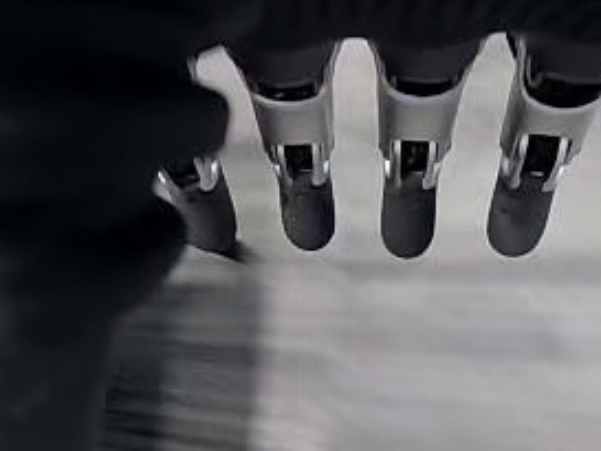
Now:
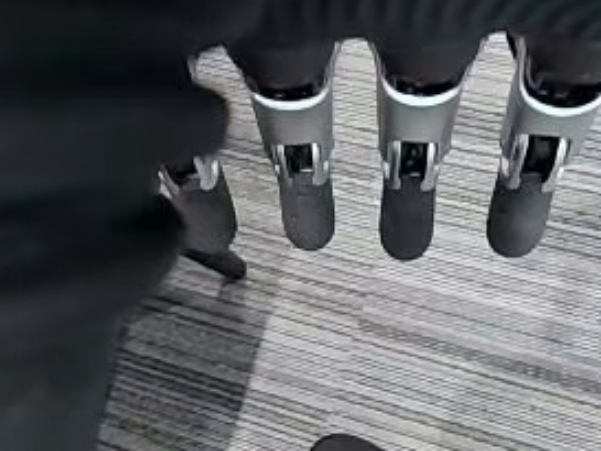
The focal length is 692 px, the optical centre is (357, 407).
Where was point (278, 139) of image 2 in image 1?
on the gripper
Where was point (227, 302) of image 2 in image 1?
[239, 282]
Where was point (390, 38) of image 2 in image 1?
on the gripper
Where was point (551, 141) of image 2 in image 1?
on the gripper
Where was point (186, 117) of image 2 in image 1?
on the gripper
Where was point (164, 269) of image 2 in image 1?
on the gripper
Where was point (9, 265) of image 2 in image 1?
on the gripper
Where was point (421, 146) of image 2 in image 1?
on the gripper
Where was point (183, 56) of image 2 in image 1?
on the gripper
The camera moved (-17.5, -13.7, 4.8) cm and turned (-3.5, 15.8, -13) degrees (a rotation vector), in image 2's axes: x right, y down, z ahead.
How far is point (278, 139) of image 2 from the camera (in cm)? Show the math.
Same point in image 1: it moves with the camera, so can't triangulate
Estimated depth ≈ 16.0 cm
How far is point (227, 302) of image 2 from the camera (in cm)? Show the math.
Same point in image 1: (239, 282)
Lens distortion: small
With the camera's turn undone = (239, 282) rotated by (3.5, -15.8, 13) degrees = (67, 176)
Disparity in x = 67 − 227 = -160 px
Pixels from centre = 67 − 357 = -290 px
Depth = (focal length × move right − pixels from centre × move ahead) / disparity = (692 × (-17.5) − (-290) × 4.8) / (-160) = (-12110 − (-1392)) / (-160) = -10718 / (-160) = 67.0 cm
